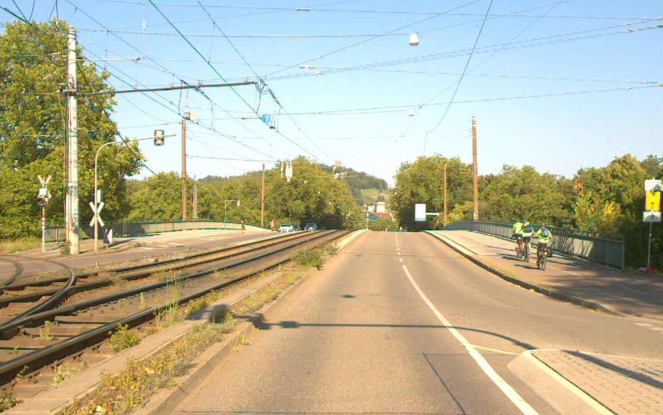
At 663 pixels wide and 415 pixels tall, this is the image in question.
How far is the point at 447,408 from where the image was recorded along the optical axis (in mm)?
8112

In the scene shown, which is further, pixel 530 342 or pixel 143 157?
pixel 143 157

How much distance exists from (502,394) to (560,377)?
2.27 feet

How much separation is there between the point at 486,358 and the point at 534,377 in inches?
73.0

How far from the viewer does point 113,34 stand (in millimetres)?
30480

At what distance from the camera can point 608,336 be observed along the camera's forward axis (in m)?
13.7

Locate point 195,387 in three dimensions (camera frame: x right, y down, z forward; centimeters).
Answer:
(-129, 163, 873)

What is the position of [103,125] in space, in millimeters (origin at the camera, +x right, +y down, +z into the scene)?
(-15613, -5364, 63582)

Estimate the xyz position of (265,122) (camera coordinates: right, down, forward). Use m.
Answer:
(-2.87, -3.52, 40.01)

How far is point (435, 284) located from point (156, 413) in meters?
20.0

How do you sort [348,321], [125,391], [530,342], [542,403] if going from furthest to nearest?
[348,321] > [530,342] > [542,403] > [125,391]

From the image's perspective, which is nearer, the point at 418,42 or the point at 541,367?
the point at 541,367

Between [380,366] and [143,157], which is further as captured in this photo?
[143,157]

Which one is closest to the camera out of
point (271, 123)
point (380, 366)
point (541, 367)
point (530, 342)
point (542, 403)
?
point (542, 403)

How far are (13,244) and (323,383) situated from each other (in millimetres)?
52919

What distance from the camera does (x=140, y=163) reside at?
2673 inches

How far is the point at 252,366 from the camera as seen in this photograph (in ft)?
34.5

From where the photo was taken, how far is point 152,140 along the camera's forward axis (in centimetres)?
4843

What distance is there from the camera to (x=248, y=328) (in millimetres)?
13323

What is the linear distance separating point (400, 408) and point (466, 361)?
317 centimetres

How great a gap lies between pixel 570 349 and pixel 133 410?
7.13m

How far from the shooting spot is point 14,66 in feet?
202

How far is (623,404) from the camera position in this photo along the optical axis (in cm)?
748
